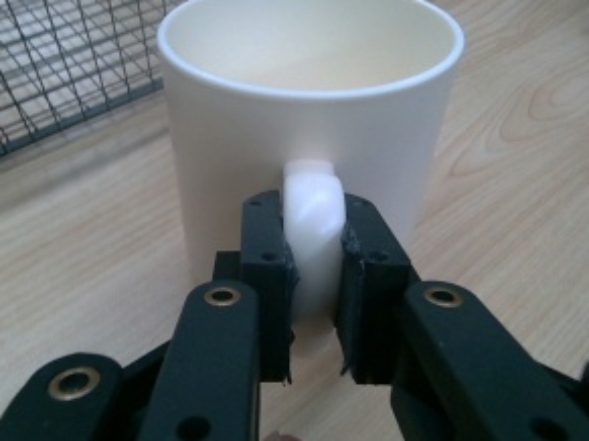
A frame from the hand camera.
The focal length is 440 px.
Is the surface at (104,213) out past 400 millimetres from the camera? no
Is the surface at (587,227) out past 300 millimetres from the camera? no
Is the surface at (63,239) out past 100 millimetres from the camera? yes
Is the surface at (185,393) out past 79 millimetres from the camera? no
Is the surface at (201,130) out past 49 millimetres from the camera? yes
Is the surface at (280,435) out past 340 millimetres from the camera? no
